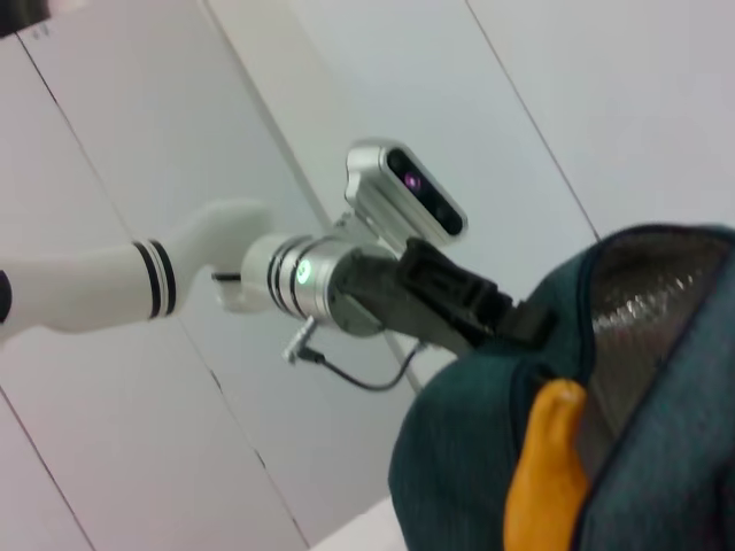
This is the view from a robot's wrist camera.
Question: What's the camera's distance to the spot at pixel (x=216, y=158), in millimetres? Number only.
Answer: 1520

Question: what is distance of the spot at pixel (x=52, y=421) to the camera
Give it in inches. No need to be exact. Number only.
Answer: 56

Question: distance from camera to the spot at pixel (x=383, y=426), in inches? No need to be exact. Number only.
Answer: 60

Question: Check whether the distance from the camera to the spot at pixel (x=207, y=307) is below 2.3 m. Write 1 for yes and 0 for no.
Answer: 1

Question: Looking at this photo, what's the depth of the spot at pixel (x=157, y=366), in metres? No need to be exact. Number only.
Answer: 1.47

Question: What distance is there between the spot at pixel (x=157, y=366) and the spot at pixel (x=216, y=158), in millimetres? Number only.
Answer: 463

